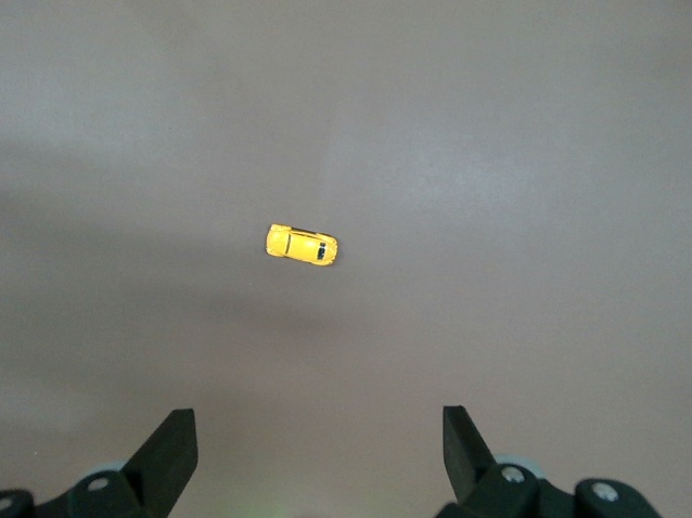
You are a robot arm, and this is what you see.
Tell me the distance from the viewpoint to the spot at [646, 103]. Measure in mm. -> Depth: 575 millimetres.
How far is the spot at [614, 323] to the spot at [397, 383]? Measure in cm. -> ~33.7 centimetres
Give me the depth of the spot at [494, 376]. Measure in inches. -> Depth: 25.4 inches.
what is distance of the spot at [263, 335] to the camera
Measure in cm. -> Close to 66.8 centimetres.
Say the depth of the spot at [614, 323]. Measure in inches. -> The camera is 24.3 inches from the spot at [614, 323].
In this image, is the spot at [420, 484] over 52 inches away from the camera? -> No
